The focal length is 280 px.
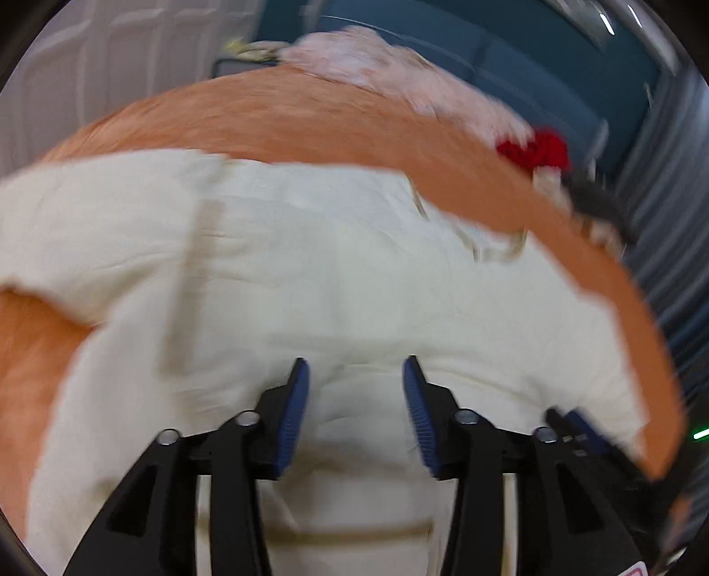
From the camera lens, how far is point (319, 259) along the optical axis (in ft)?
0.61

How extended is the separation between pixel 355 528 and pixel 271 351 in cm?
9.6

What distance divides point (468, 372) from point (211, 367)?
0.516ft

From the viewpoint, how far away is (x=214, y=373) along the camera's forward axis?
114mm

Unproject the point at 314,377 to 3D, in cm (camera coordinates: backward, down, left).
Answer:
(-13.3, 4.5, 2.0)

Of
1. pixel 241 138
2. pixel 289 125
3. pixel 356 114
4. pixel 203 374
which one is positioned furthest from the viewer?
pixel 356 114

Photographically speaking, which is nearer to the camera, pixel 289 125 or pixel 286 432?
pixel 286 432

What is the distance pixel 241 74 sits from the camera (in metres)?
0.62

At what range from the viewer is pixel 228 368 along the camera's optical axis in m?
0.12

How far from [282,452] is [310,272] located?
12.3cm

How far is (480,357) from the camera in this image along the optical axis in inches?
7.20

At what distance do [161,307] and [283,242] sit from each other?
91mm

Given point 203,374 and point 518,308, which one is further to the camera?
point 518,308

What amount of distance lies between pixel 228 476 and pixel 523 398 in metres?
0.21

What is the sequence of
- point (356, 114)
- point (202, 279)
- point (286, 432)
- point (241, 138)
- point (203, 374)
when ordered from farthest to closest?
point (356, 114)
point (241, 138)
point (202, 279)
point (203, 374)
point (286, 432)

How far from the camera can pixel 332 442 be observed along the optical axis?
114 millimetres

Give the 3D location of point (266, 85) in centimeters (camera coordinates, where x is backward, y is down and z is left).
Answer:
(-55.6, -53.1, 22.9)

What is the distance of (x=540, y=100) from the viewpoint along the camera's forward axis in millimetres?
1048

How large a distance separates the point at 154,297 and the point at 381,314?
0.447ft

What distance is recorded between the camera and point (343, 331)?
0.16 metres

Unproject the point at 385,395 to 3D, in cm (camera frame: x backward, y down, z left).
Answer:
(-14.0, 5.7, -1.7)

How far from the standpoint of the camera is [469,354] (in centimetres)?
18.1

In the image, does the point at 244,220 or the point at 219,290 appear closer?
the point at 219,290
